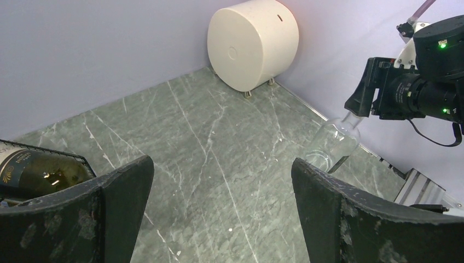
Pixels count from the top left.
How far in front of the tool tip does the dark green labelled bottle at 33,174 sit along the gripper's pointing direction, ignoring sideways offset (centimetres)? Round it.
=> 8 centimetres
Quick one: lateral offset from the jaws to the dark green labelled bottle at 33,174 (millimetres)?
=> Left 272 millimetres
